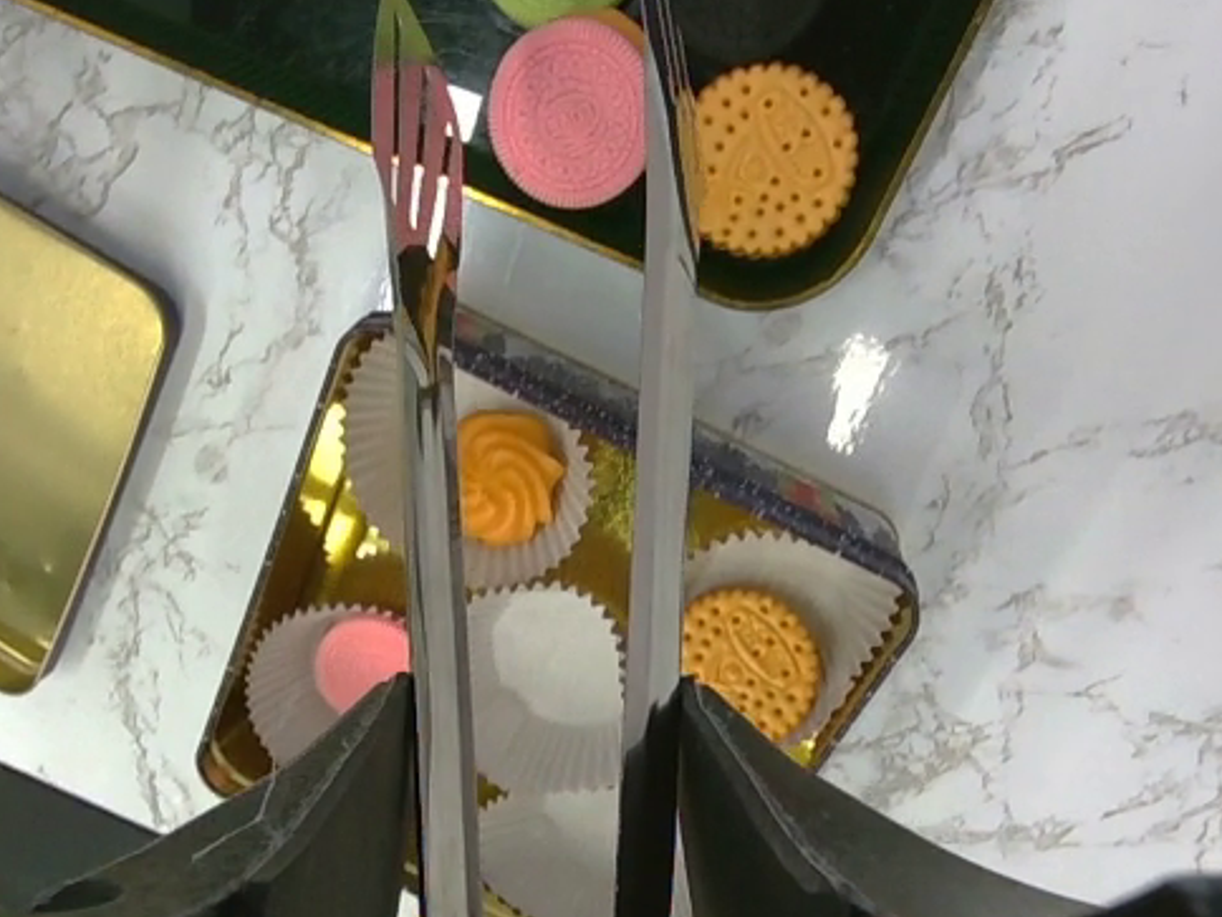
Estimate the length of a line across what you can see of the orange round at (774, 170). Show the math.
True span ~ 4.7 cm
Edge pixels: (756, 63), (789, 252)
Span in the image = sqrt((789 - 756)**2 + (252 - 63)**2) = 192 px
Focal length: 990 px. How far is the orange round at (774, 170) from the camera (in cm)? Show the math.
Distance from the camera = focal length * true span / span in the image = 990 * 4.7 / 192 = 24.2 cm
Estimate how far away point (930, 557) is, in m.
0.301
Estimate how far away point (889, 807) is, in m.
0.336
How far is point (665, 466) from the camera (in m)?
0.142
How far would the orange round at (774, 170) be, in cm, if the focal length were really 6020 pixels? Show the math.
Distance from the camera = focal length * true span / span in the image = 6020 * 4.7 / 192 = 147.4 cm
